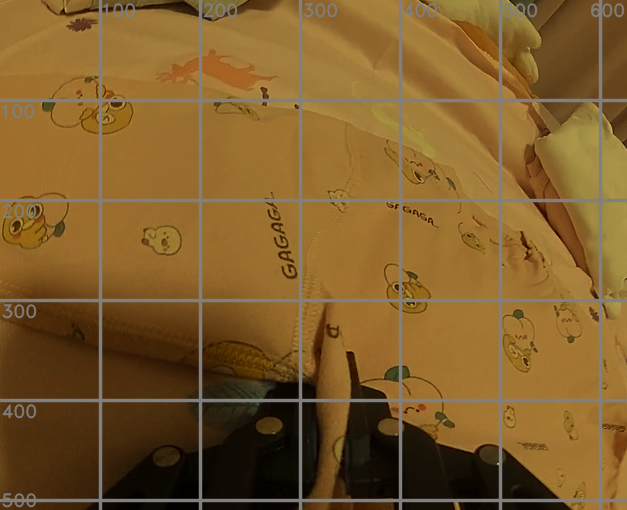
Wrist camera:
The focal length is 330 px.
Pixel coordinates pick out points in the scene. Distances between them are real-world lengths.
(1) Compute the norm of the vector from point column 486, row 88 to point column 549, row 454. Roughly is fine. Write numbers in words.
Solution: forty centimetres
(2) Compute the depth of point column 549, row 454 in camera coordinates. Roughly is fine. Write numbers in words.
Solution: twelve centimetres
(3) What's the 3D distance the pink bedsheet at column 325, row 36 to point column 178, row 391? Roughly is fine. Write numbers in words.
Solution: thirty-six centimetres
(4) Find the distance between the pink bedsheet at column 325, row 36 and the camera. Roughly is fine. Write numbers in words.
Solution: thirty centimetres
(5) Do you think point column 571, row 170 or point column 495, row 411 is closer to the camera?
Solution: point column 495, row 411
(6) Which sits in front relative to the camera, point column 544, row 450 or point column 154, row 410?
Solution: point column 154, row 410
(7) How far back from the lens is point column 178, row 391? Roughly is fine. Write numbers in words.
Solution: eight centimetres
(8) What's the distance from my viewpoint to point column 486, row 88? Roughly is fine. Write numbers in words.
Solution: thirty-four centimetres
